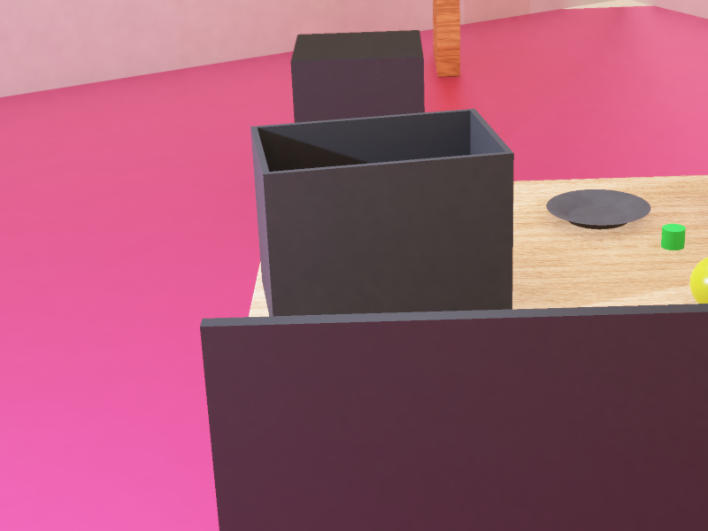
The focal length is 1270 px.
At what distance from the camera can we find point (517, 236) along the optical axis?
186.1 centimetres

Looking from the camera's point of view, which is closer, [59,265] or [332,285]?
[332,285]

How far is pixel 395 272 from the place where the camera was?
155.3cm

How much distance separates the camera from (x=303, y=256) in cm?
152.8

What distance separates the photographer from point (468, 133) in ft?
5.588

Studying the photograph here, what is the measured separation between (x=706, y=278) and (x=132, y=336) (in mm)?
1721

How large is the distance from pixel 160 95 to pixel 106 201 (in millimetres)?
1216

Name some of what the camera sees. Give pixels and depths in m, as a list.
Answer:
- cylinder [673,236]: 1.782 m

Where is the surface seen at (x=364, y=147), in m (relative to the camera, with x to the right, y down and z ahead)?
(0.014, -0.157, 1.689)

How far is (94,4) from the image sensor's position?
5113mm

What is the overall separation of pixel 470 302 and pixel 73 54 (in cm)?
388.3

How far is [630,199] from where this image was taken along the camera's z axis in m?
1.942

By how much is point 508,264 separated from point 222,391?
432 millimetres

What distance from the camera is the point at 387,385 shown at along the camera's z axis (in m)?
1.316

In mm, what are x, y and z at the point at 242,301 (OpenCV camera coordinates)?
(-275, 89, 3155)

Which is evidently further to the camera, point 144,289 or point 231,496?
point 144,289

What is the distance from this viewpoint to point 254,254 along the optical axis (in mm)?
3436

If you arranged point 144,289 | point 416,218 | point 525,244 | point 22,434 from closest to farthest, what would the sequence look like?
point 416,218, point 525,244, point 22,434, point 144,289
